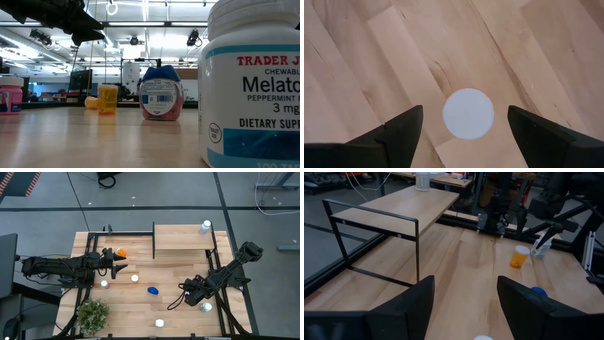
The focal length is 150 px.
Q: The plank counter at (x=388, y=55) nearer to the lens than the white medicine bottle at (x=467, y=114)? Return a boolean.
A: False
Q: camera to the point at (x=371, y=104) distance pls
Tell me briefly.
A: 200 mm, roughly.
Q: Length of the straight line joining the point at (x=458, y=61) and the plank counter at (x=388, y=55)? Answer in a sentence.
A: That's roughly 92 mm.
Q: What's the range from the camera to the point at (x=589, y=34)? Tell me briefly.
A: Depth: 195 mm.
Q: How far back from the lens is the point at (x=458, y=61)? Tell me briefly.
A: 198 mm or so.
